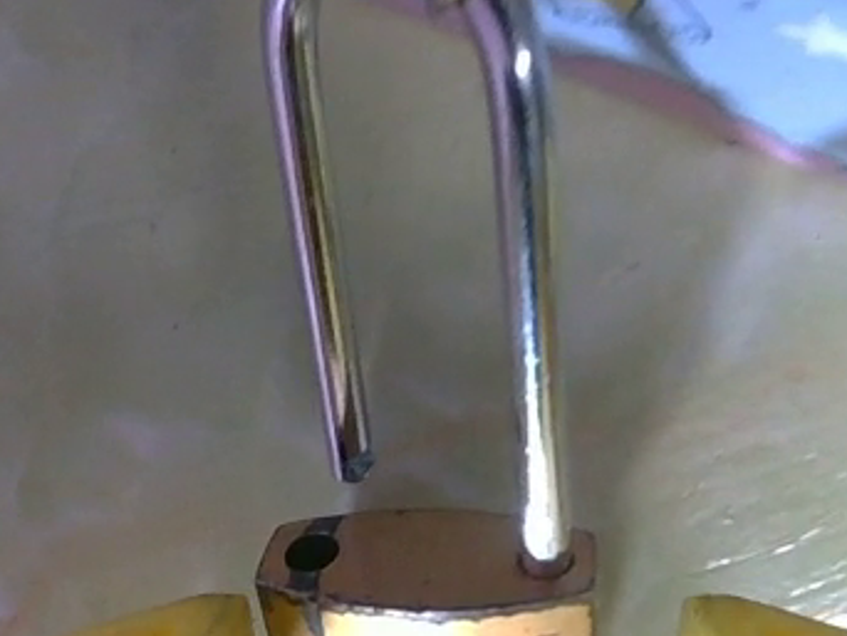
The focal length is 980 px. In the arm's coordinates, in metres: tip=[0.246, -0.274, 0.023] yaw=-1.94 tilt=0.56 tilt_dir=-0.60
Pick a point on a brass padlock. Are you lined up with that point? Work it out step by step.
Brass padlock: pixel (434, 632)
Going straight down, the gripper lands at: (464, 582)
Offset right in the picture ≈ -0.004 m
Offset up in the picture ≈ -0.001 m
Picture right, in the arm's axes = (cos(yaw), sin(yaw)) = (cos(-1.94), sin(-1.94)) = (-0.361, -0.933)
Picture up, in the arm's axes = (-sin(yaw), cos(yaw)) = (0.933, -0.361)
Move = offset right * picture right + offset up * picture up = -0.004 * (-0.361, -0.933) + (-0.001) * (0.933, -0.361) = (0.001, 0.004) m
New position = tip + move = (0.246, -0.274) + (0.001, 0.004) = (0.247, -0.270) m
Distance to move = sqrt(0.001^2 + 0.004^2) = 0.004 m
Lined up (within 0.02 m)? 0.004 < 0.02, so yes
